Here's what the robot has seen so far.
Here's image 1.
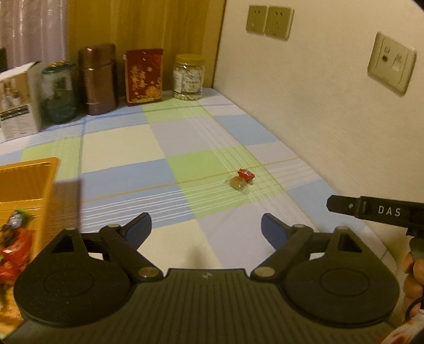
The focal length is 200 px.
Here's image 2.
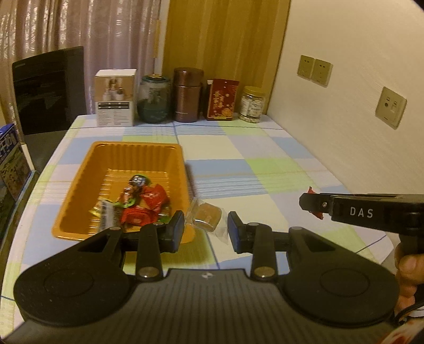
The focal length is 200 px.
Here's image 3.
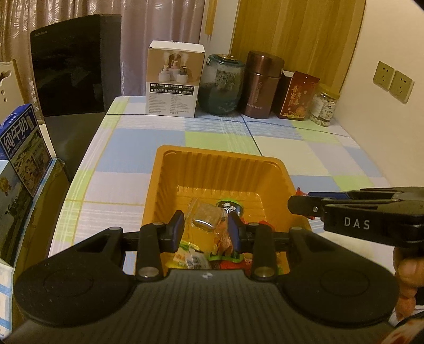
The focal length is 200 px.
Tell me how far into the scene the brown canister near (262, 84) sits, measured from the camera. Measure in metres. approximately 0.507 metres
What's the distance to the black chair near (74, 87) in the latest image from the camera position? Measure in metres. approximately 0.557 metres
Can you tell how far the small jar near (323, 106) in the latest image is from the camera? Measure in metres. approximately 0.581 metres
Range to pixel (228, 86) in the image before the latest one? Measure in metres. approximately 0.683 metres
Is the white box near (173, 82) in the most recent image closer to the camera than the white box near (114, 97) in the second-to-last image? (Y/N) Y
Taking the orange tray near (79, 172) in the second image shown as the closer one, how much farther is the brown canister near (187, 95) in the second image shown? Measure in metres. approximately 0.341 metres
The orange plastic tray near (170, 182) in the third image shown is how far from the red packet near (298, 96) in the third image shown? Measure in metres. approximately 0.490 metres
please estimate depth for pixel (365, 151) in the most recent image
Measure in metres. approximately 0.550 metres
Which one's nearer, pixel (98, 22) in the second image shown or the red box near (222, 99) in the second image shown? the red box near (222, 99) in the second image shown
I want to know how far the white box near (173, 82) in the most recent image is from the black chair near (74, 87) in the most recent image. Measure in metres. approximately 0.422 metres
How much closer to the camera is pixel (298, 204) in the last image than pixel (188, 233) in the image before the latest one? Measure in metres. 0.085 metres
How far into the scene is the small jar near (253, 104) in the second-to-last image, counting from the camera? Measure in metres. approximately 0.750 metres
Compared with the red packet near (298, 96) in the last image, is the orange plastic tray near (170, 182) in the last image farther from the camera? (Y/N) N
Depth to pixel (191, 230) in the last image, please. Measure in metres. approximately 0.276 metres
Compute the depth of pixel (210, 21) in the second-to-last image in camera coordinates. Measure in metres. approximately 0.596 metres
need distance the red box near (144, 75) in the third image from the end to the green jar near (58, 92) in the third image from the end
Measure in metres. approximately 0.246 metres
